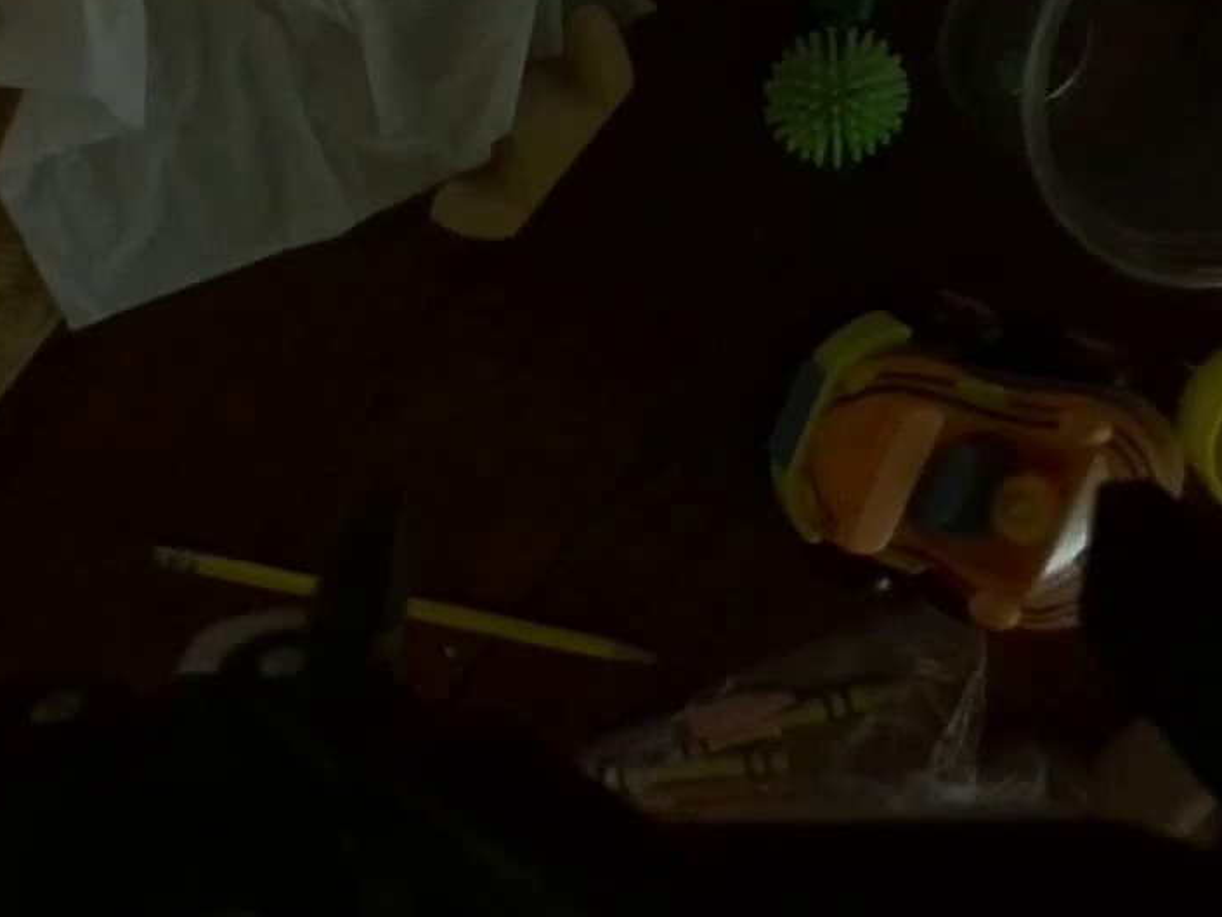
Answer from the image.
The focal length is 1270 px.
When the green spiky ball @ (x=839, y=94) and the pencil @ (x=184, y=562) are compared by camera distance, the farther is the pencil.
